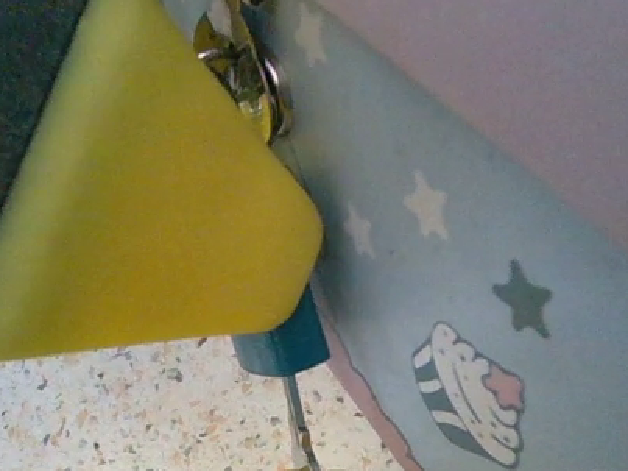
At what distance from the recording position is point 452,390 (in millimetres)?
69

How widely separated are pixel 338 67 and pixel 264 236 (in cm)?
2.0

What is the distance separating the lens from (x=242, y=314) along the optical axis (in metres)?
0.069

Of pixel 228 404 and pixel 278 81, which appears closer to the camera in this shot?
pixel 278 81

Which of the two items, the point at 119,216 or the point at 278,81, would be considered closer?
the point at 119,216

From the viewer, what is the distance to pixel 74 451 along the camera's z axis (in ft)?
0.541

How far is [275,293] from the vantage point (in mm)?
72

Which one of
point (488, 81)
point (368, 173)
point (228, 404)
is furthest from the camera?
point (228, 404)

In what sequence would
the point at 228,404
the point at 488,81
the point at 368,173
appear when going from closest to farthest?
the point at 488,81
the point at 368,173
the point at 228,404

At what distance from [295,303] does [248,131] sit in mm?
23

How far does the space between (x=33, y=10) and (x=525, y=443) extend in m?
0.059

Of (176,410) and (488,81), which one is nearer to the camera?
(488,81)

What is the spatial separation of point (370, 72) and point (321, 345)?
3.7cm

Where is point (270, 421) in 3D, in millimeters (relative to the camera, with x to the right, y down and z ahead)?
(-11, 47, 153)

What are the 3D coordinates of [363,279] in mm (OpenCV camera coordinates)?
(6, 6, 78)

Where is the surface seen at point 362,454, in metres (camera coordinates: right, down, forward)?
(0.011, 0.052, 0.142)

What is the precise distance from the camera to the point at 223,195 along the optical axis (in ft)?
0.203

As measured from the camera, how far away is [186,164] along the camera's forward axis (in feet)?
0.189

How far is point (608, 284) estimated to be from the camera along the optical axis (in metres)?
0.045

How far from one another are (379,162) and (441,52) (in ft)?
0.059

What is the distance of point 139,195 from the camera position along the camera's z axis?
2.15 inches

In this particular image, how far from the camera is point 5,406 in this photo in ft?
0.590
